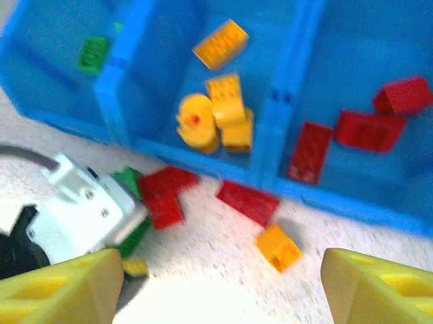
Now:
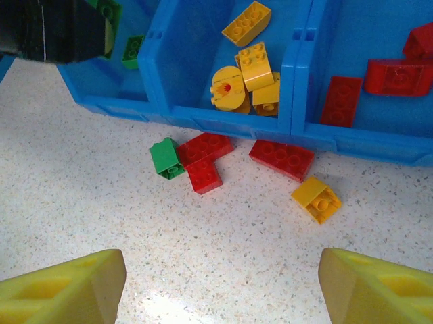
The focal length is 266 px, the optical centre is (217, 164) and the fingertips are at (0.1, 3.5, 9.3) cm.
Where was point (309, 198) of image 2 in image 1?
[272, 249]
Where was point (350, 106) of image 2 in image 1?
[320, 158]
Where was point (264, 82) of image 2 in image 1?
[236, 121]
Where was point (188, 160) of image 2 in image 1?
[150, 193]
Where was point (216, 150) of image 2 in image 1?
[181, 186]
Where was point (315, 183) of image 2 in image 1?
[279, 236]
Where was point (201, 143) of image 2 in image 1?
[165, 176]
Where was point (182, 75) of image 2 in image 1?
[146, 104]
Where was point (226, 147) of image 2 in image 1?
[192, 183]
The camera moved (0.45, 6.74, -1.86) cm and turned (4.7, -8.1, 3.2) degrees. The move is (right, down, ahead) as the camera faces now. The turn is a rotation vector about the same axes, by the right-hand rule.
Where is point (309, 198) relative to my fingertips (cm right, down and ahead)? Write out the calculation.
In image 1: (272, 249)
Lens distortion: small
Without the rotation = (272, 249) rotated by (-4.7, 8.1, -3.2) degrees = (321, 273)
Disparity in y = 273 - 198 = 75 px
Pixels from centre = 273 - 164 = 109 px
Depth = (focal length * move down - pixels from centre * move ahead) / disparity = (266 * 6.74 - 109 * (-1.86)) / 75 = (1792.84 - (-202.74)) / 75 = 1995.58 / 75 = 26.6 cm
Right of the camera = (x - centre x) * depth / focal length = (309 - 217) * 26.6 / 266 = 9.2 cm
Down from the camera = (y - centre y) * depth / focal length = (198 - 164) * 26.6 / 266 = 3.4 cm
From the fingertips = (right, down, depth) - fingertips = (9.2, 3.4, 26.6) - (0.1, 3.5, 9.3) = (9.1, -0.1, 17.3) cm
Between the fingers? no
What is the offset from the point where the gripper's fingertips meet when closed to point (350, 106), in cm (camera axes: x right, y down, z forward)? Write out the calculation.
In image 1: (320, 158)
Lens distortion: small
Without the rotation = (320, 158) rotated by (-4.7, 8.1, -3.2) degrees = (366, 173)
Disparity in y = 173 - 106 = 67 px
Pixels from centre = 173 - 164 = 9 px
Depth = (focal length * move down - pixels from centre * move ahead) / disparity = (266 * 6.74 - 9 * (-1.86)) / 67 = (1792.84 - (-16.74)) / 67 = 1809.58 / 67 = 27.0 cm
Right of the camera ≈ 13.7 cm
Down from the camera ≈ -6.0 cm
From the fingertips = (right, down, depth) - fingertips = (13.7, -6.0, 27.0) - (0.1, 3.5, 9.3) = (13.6, -9.5, 17.7) cm
Between the fingers? no
